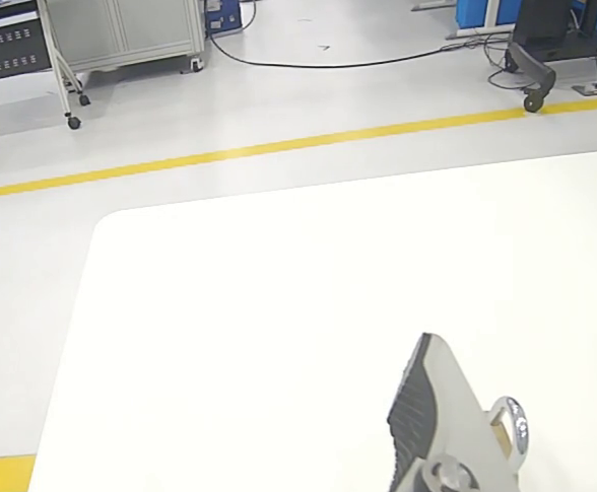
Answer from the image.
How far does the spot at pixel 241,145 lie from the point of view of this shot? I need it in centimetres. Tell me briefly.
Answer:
I'd say 233 cm.
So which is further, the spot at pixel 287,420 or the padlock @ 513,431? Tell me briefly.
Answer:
My answer is the spot at pixel 287,420.
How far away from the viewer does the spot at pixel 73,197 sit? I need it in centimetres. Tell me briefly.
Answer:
199 cm, roughly.
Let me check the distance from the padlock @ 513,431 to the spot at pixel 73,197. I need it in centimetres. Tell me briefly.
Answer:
206 cm or so.
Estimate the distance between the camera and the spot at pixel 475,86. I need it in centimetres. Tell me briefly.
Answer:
265 cm.
